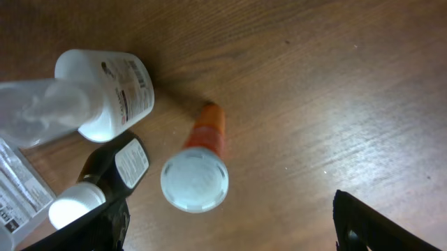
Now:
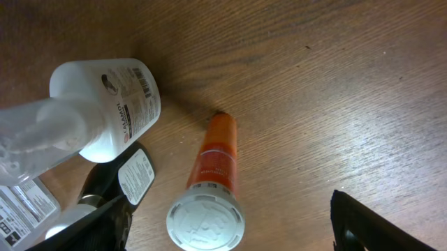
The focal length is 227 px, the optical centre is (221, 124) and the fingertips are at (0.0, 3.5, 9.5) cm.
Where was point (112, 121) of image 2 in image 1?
[111, 104]
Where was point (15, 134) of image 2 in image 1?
[29, 104]
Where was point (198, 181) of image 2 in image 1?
[188, 147]
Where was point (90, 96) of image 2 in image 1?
[92, 79]
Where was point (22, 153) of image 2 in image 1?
[35, 121]
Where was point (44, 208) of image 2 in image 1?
[41, 199]
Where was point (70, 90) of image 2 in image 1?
[74, 73]
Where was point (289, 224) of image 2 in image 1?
[277, 210]
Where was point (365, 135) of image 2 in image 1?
[343, 122]
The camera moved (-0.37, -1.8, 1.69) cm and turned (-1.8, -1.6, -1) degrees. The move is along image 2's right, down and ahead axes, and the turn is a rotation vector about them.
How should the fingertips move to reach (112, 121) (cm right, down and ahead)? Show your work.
Match in image 1: (111, 104)
Lens distortion: small
Corrected for the turn = (111, 104) rotated by (1.8, 1.6, 1) degrees = (119, 95)
Parallax in y = 95 - 121 = -26 px
Pixels from centre = 95 - 124 = -29 px
Depth = (focal length · move down - pixels from centre · move ahead) / parallax = (227 · (-1.8) - (-29) · 1.69) / (-26) = (-408.6 - (-49.01)) / (-26) = -359.59 / (-26) = 13.8 cm
Right of the camera = (x - centre x) · depth / focal length = (112 - 221) · 13.8 / 227 = -6.6 cm
Down from the camera = (y - centre y) · depth / focal length = (121 - 124) · 13.8 / 227 = -0.2 cm
Offset = (right, down, depth) - fingertips = (-6.6, -0.2, 13.8) - (0.0, 3.5, 9.5) = (-6.6, -3.7, 4.3) cm
Between the fingers? no
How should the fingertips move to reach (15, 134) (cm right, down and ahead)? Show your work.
Match in image 1: (29, 104)
Lens distortion: small
Corrected for the turn = (29, 104) rotated by (1.8, 1.6, 1) degrees = (39, 94)
Parallax in y = 94 - 134 = -40 px
Pixels from centre = 94 - 124 = -30 px
Depth = (focal length · move down - pixels from centre · move ahead) / parallax = (227 · (-1.8) - (-30) · 1.69) / (-40) = (-408.6 - (-50.7)) / (-40) = -357.9 / (-40) = 8.9 cm
Right of the camera = (x - centre x) · depth / focal length = (15 - 221) · 8.9 / 227 = -8.1 cm
Down from the camera = (y - centre y) · depth / focal length = (134 - 124) · 8.9 / 227 = 0.4 cm
Offset = (right, down, depth) - fingertips = (-8.1, 0.4, 8.9) - (0.0, 3.5, 9.5) = (-8.1, -3.1, -0.6) cm
Between the fingers? no
